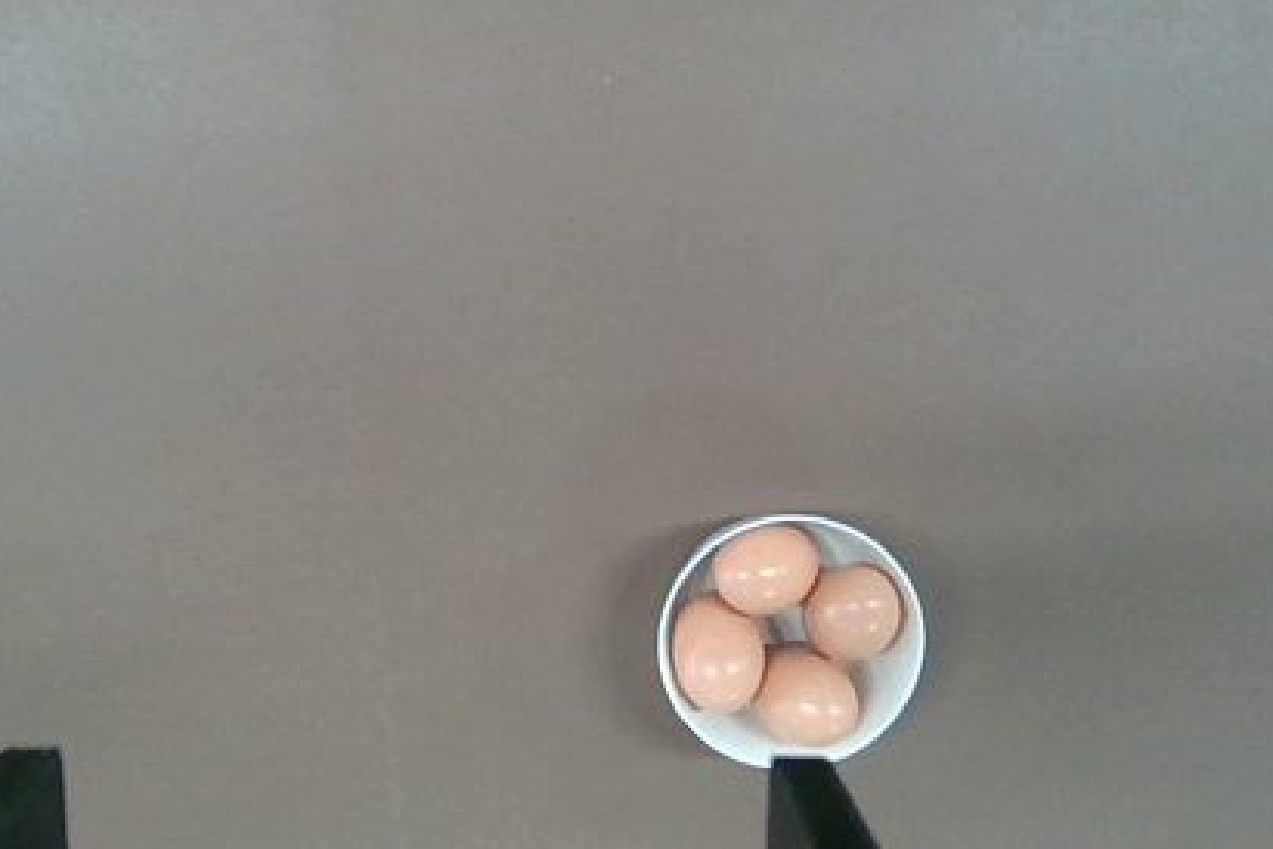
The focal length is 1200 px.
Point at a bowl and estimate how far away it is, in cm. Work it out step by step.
Location: (887, 680)
Edges: (658, 641), (924, 641)
Apparent size = 924 - 658 = 266 px
Real size ~ 12.1 cm
Depth = focal length * real size / apparent size = 1200 * 12.1 / 266 = 54.6 cm
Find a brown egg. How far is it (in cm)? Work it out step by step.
Location: (803, 704)
Edges: (763, 684), (857, 715)
Apparent size = sqrt((857 - 763)**2 + (715 - 684)**2) = 99 px
Real size ~ 4.2 cm
Depth = focal length * real size / apparent size = 1200 * 4.2 / 99 = 50.9 cm
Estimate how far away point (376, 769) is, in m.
0.591
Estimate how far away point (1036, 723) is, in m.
0.579
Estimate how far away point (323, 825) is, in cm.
59.5
